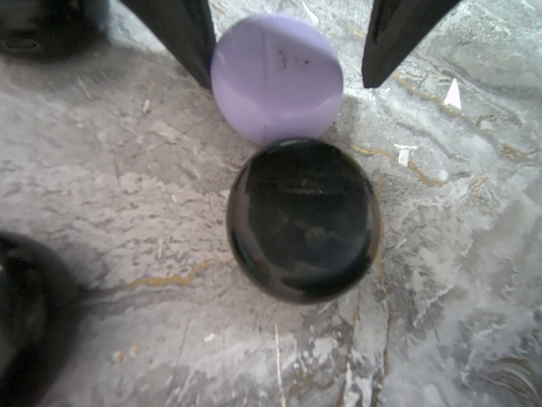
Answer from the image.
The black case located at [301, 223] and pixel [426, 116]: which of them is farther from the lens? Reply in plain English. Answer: Pixel [426, 116] is the more distant one.
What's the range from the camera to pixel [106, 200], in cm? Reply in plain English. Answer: The depth is 8.1cm.
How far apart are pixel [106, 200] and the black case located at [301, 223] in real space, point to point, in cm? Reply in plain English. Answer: About 6.6cm apart.
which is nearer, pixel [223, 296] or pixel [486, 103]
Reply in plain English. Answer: It looks like pixel [223, 296] is nearer.
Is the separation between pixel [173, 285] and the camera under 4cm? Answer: Nope.
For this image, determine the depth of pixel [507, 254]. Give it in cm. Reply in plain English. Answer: Somewhere near 9.0cm.
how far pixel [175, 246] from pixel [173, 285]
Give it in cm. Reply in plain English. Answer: About 1.2cm, straight-line.
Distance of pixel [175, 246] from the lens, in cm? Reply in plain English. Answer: 7.9cm.
